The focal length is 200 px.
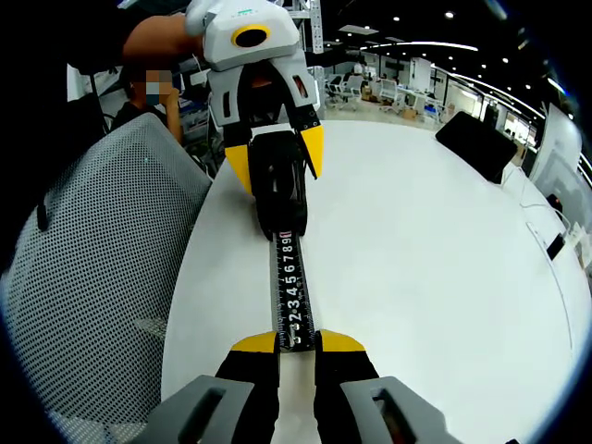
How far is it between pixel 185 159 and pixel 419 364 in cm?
37.7

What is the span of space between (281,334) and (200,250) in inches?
4.96

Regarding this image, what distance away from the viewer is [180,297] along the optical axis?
150 mm

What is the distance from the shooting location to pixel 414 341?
0.370 feet

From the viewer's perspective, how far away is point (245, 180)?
0.563ft

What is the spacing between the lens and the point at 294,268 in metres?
0.15

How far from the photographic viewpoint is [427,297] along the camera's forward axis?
0.14 m

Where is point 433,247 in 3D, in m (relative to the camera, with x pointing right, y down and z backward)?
(0.142, 0.014, -0.169)

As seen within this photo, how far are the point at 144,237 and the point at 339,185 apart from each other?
24.6 cm

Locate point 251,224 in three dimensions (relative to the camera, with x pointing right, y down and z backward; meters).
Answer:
(-0.050, -0.011, -0.207)

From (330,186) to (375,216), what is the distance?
0.07 meters

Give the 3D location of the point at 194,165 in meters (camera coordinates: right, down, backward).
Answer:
(-0.169, -0.113, -0.275)

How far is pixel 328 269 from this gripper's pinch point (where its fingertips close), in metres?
0.05

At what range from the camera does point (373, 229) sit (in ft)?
0.62

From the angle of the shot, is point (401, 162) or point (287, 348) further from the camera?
point (401, 162)

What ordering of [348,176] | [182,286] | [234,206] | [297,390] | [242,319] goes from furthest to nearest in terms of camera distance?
[348,176] > [234,206] > [182,286] > [242,319] > [297,390]

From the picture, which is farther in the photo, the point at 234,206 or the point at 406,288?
the point at 234,206

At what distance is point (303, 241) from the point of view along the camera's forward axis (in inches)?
7.33

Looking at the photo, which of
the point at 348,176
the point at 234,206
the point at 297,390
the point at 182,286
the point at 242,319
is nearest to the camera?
the point at 297,390

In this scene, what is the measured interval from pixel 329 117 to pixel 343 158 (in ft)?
9.15

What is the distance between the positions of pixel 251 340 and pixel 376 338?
0.09 meters

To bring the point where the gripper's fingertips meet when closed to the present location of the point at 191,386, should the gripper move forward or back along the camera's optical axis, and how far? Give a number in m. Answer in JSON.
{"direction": "back", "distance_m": 0.081}

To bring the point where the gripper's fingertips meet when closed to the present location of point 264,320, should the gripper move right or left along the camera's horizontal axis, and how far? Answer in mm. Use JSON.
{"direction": "left", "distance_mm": 29}

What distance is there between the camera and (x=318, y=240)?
187 millimetres

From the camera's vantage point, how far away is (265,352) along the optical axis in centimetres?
7.5

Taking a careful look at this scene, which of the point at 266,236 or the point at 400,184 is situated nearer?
the point at 266,236

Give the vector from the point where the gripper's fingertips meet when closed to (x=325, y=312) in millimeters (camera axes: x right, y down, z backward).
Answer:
(17, -3, -13)
